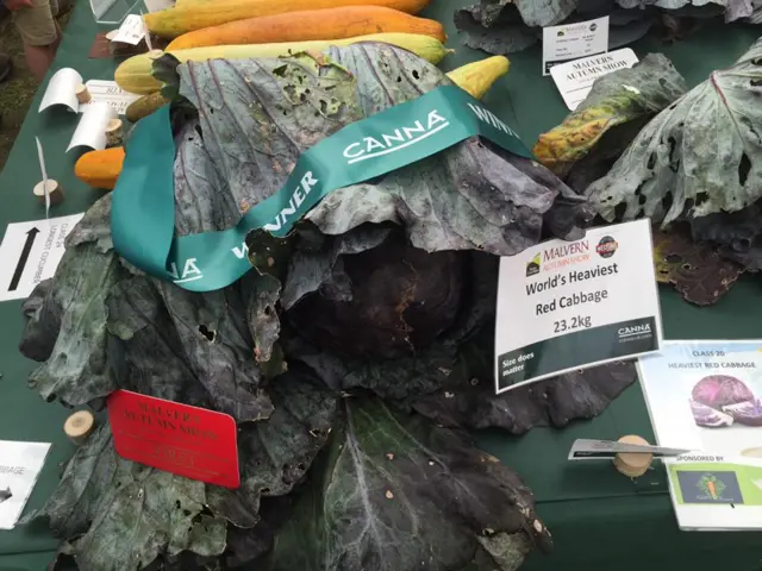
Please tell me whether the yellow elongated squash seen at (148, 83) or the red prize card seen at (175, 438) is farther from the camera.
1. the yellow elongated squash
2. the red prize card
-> 1
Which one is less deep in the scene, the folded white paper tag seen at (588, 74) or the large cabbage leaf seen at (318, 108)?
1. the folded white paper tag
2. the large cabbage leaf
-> 2
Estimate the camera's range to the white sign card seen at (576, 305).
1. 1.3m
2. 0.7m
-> 1
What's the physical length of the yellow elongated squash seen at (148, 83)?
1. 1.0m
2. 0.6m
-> 2
